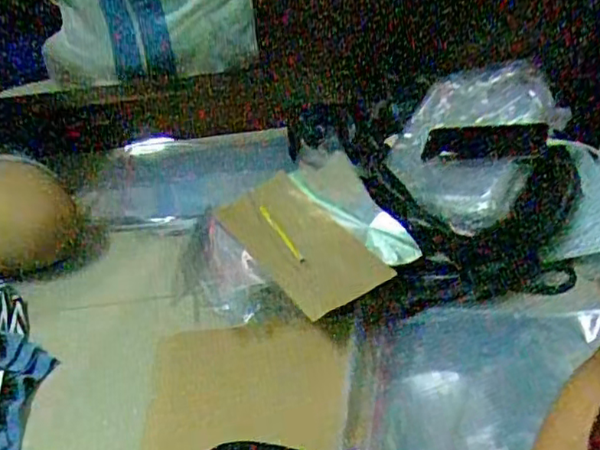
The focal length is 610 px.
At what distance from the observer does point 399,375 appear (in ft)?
2.47

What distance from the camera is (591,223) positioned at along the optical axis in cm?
86.6

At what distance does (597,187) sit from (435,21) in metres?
0.34

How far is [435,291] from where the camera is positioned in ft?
2.52

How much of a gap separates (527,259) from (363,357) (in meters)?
0.26

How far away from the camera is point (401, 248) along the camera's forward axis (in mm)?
778

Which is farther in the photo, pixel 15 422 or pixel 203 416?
pixel 203 416

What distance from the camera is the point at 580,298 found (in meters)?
0.81

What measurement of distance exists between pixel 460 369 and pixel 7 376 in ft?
1.83

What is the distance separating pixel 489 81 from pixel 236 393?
58.7 centimetres

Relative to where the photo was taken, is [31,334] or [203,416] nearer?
[31,334]

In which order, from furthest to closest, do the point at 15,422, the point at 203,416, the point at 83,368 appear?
the point at 203,416 > the point at 83,368 > the point at 15,422

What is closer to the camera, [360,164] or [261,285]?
[261,285]

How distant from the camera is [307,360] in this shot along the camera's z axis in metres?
0.89

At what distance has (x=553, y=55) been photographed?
85.4 cm

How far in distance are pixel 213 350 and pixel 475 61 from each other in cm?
55.7

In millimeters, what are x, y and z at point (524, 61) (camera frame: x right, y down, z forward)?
(321, -234, 866)

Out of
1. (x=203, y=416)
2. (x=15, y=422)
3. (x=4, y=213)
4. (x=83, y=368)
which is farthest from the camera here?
(x=4, y=213)

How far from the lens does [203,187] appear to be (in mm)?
1066

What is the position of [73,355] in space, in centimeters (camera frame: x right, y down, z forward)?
(-29.4, 16.9, 78.6)

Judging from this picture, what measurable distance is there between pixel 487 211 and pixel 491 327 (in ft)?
0.50

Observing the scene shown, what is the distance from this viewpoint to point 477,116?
34.24 inches

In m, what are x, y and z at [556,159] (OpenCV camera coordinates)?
(0.353, -0.090, 0.834)
